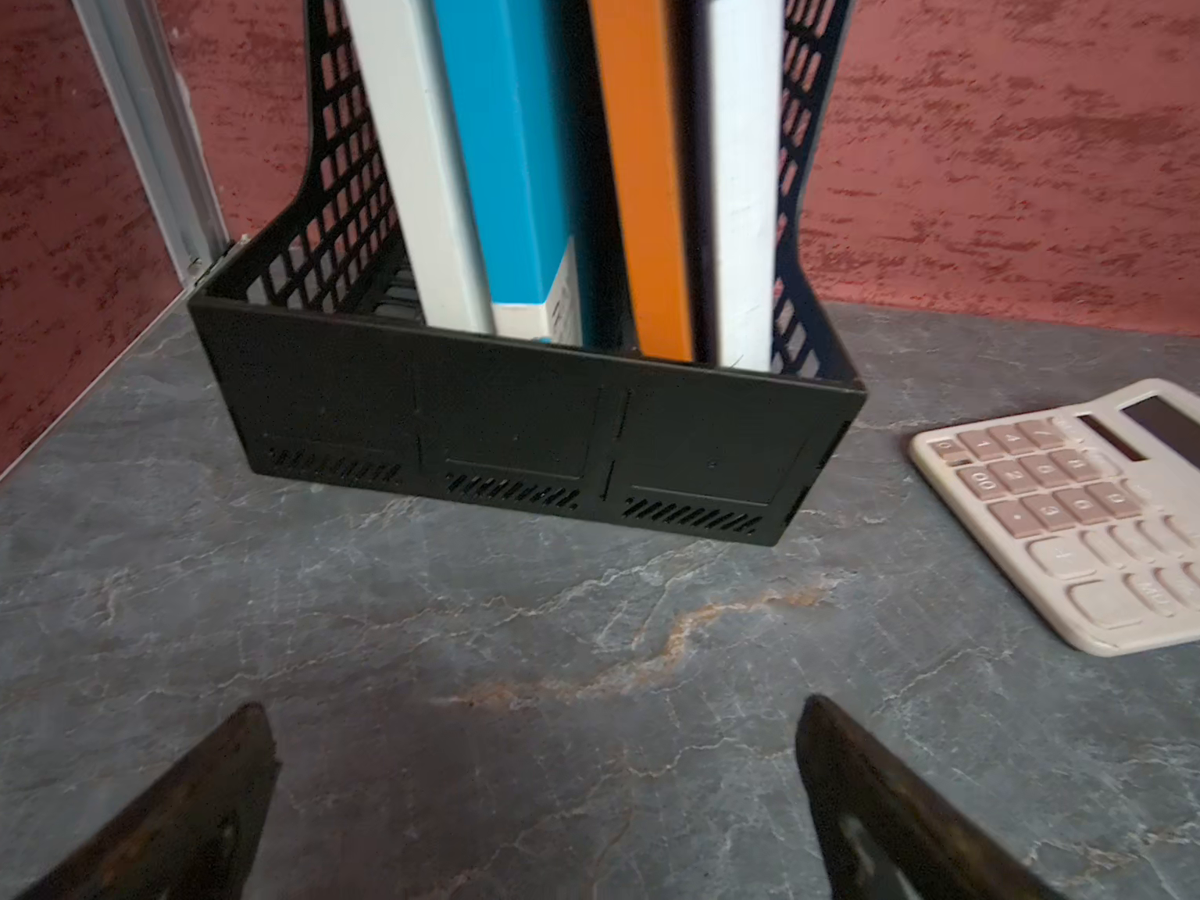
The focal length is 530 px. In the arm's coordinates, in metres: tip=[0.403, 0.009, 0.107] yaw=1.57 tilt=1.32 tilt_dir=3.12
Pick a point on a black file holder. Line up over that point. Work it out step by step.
Black file holder: at (521, 425)
Spot straight below the gripper: (509, 862)
Offset right in the picture ≈ -0.002 m
Offset up in the picture ≈ 0.124 m
Picture right, in the arm's axes = (cos(yaw), sin(yaw)) = (cos(1.57), sin(1.57)) = (0.001, 1.000)
Picture up, in the arm's axes = (-sin(yaw), cos(yaw)) = (-1.000, 0.001)
Move = offset right · picture right + offset up · picture up = -0.002 · (0.001, 1.000) + 0.124 · (-1.000, 0.001) = (-0.124, -0.002) m
Goal = tip + move = (0.403, 0.009) + (-0.124, -0.002) = (0.279, 0.007) m
Distance to move = √((-0.124)² + (-0.002)²) = 0.124 m
Lined up to begin with (within 0.02 m)? 0.124 ≥ 0.02, so no
